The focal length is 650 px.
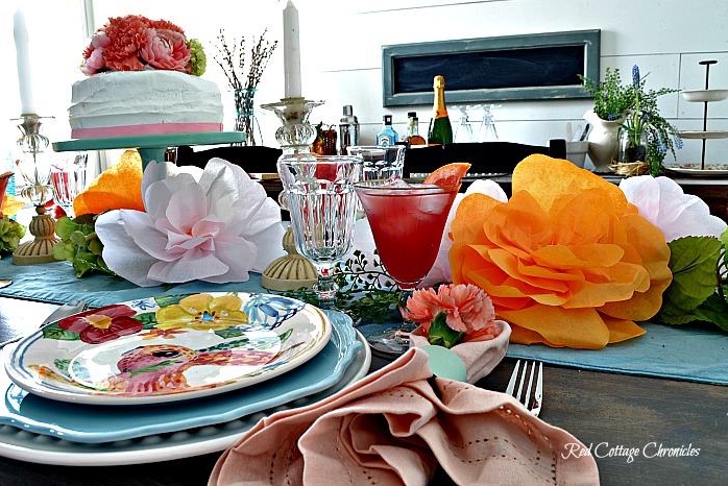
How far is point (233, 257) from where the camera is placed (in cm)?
93

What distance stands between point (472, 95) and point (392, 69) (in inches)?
18.4

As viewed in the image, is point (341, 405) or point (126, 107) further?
point (126, 107)

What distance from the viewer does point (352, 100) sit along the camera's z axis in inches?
139

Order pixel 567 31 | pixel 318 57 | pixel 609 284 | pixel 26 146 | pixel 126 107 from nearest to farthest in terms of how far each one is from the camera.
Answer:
pixel 609 284 < pixel 126 107 < pixel 26 146 < pixel 567 31 < pixel 318 57

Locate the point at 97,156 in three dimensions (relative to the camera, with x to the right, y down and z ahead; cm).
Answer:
(-171, -55, 418)

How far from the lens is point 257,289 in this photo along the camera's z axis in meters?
0.92

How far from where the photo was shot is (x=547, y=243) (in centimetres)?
65

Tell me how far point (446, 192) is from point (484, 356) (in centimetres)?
17

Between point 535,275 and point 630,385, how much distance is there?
134 mm

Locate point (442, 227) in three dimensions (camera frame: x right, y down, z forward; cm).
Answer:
(8, -2, 67)

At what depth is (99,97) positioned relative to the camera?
1.00 m

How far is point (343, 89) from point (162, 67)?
102 inches

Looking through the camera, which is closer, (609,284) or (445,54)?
(609,284)

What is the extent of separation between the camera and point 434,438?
0.37 m

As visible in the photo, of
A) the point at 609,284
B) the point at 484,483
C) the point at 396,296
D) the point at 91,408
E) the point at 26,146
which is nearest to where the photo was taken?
the point at 484,483

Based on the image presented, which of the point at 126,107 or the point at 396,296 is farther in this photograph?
the point at 126,107

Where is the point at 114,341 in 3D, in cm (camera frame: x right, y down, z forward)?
(-24, 9, 61)

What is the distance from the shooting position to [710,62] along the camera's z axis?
7.61ft

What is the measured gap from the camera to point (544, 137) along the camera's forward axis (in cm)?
316

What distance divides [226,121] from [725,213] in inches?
115

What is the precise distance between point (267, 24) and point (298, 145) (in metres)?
3.13

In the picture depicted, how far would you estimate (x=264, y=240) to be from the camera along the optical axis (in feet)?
3.26
